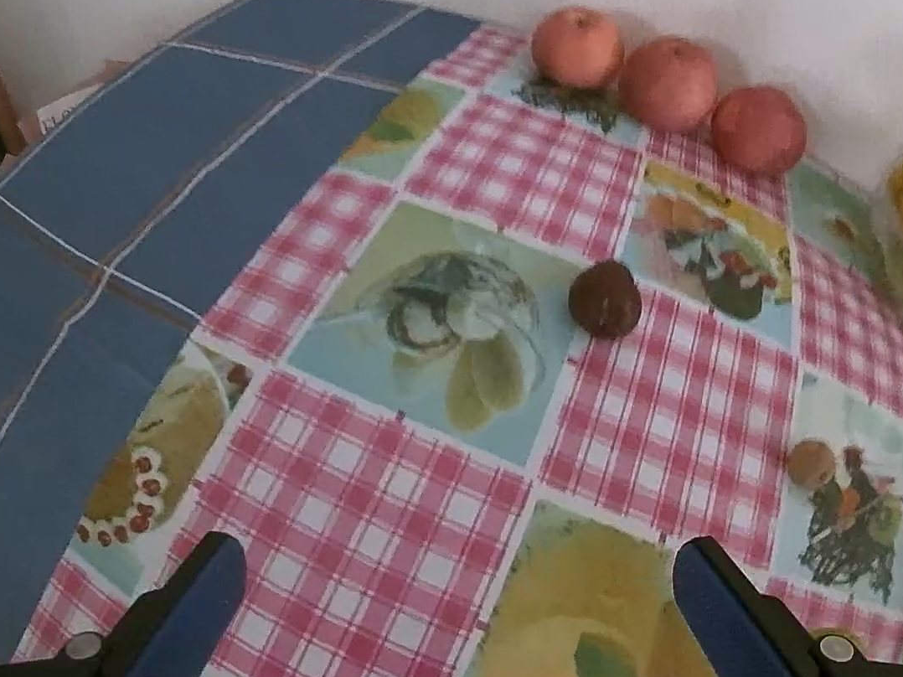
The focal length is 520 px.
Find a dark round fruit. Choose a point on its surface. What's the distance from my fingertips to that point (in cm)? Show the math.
Where the fingertips would meet: pixel (454, 518), depth ≈ 13.1 cm
Dark round fruit: pixel (604, 301), depth ≈ 21.9 cm
Ahead = object depth - fingertip depth = 21.9 - 13.1 = 8.8 cm
Right of the fingertips ≈ 6.6 cm
Down from the fingertips ≈ -7.2 cm
Straight-line distance = sqrt(ahead^2 + right^2 + down^2) = sqrt(8.8^2 + 6.6^2 + (-7.2)^2) = 13.1 cm
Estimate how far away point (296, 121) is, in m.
0.299
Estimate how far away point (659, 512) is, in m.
0.204
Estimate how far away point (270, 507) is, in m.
0.190
